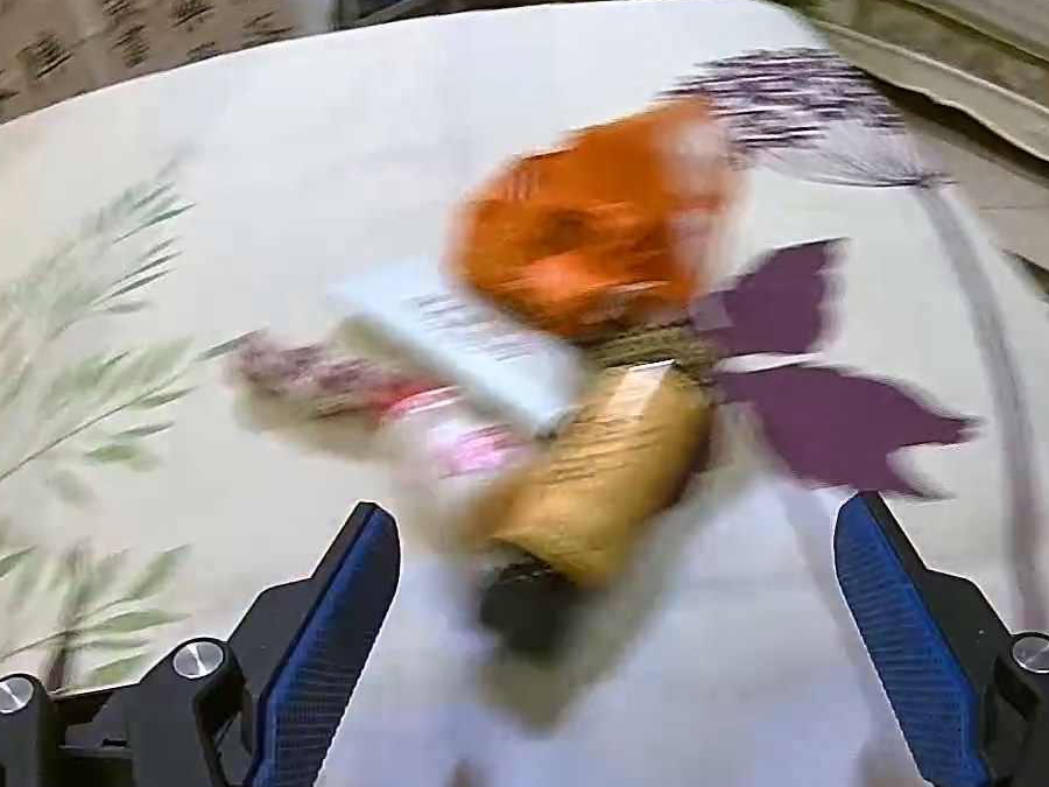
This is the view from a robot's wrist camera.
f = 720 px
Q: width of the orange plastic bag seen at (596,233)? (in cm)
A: approx. 5 centimeters
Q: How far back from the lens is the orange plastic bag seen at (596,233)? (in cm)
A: approx. 17 centimeters
